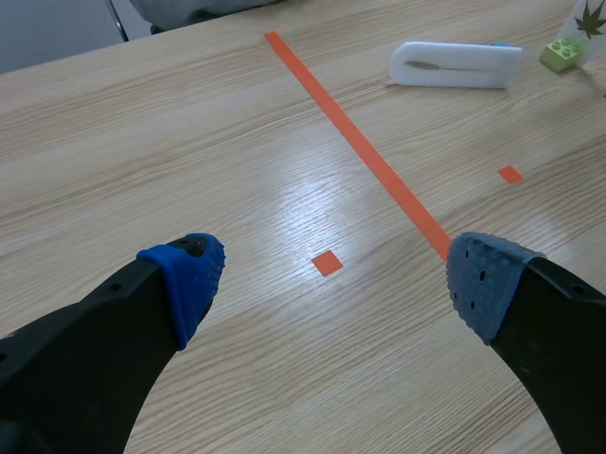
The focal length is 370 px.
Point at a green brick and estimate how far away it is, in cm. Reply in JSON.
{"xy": [561, 56], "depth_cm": 44.5}
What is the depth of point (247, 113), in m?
0.402
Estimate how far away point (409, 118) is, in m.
0.406
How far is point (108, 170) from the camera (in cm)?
35.9
